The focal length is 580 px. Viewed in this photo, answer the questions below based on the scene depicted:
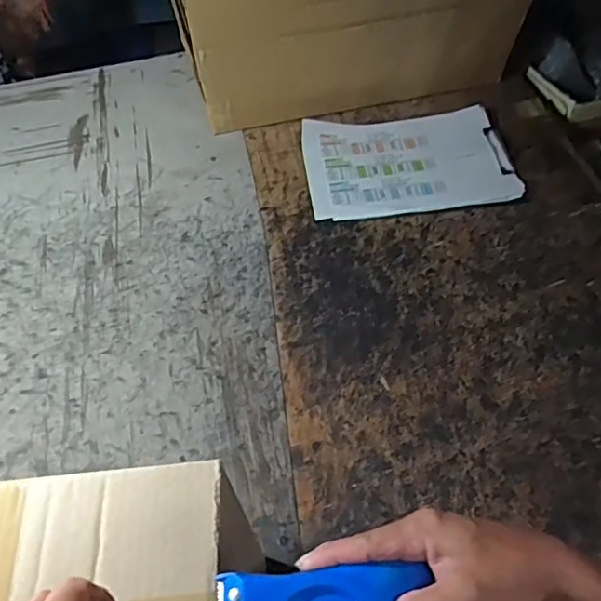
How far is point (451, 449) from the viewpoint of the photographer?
2.180 ft

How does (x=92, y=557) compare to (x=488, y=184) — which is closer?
(x=92, y=557)

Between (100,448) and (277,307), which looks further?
(277,307)

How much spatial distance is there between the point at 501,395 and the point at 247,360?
1.044 feet

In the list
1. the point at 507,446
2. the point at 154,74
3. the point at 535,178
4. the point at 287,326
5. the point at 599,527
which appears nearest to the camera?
the point at 599,527

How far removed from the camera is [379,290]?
801 millimetres

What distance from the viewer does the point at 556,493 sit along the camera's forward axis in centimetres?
62.3

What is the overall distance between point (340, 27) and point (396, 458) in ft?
2.109

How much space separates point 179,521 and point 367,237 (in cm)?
56.5

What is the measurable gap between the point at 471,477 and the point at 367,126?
1.946 ft

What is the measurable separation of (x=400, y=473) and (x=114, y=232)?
1.832 ft

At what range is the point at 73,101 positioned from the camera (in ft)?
3.506

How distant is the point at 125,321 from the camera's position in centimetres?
80.1

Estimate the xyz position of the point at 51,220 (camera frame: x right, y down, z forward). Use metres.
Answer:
(-0.396, -0.127, 0.918)

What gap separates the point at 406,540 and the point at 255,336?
0.448 metres

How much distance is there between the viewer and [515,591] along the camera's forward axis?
0.318 metres

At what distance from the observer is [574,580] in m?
0.332

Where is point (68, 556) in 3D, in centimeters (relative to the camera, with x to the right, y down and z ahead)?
(-15.0, 16.6, 37.3)

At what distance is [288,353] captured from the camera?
75.4cm

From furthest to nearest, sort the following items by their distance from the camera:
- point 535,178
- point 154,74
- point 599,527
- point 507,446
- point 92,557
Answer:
point 154,74
point 535,178
point 507,446
point 599,527
point 92,557

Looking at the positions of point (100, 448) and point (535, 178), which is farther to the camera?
point (535, 178)

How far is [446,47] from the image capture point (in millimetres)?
905

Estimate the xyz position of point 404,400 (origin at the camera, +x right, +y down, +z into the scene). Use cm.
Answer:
(12.7, 12.2, 70.3)
